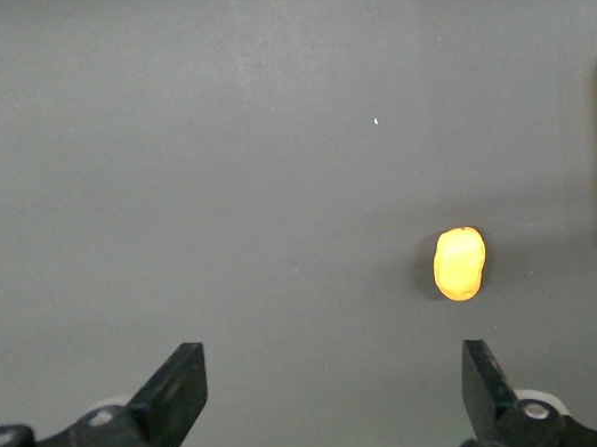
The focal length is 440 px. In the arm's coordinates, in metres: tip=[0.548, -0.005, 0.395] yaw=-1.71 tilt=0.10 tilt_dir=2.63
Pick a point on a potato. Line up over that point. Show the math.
Potato: at (461, 262)
Where the gripper would land: (366, 193)
Error right in the picture ≈ 0.111 m
Error up in the picture ≈ -0.075 m
Picture right, in the arm's axes = (cos(yaw), sin(yaw)) = (cos(-1.71), sin(-1.71)) = (-0.139, -0.990)
Picture up, in the arm's axes = (-sin(yaw), cos(yaw)) = (0.990, -0.139)
Move = error right × picture right + error up × picture up = 0.111 × (-0.139, -0.990) + (-0.075) × (0.990, -0.139) = (-0.090, -0.099) m
Goal = tip + move = (0.548, -0.005) + (-0.090, -0.099) = (0.458, -0.104) m
Distance to move = √((-0.090)² + (-0.099)²) = 0.134 m
Lined up already (within 0.02 m)? 0.134 ≥ 0.02, so no
